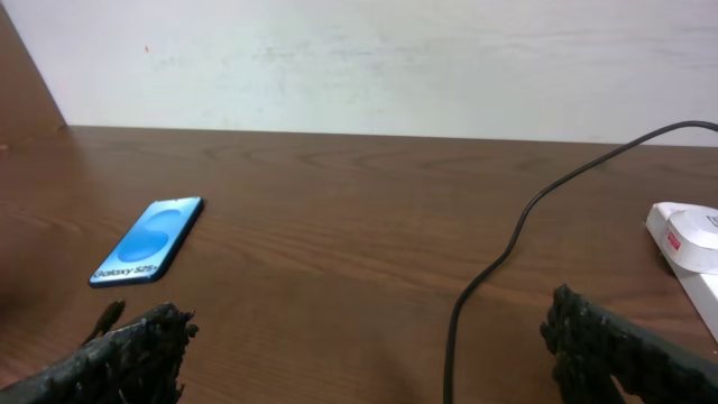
Q: Robot self-check: advance 10 cm in gripper direction; still short of the phone? (Y/N)
A: Y.
Q: Checking alignment with the phone: does the arm go left or right?
A: left
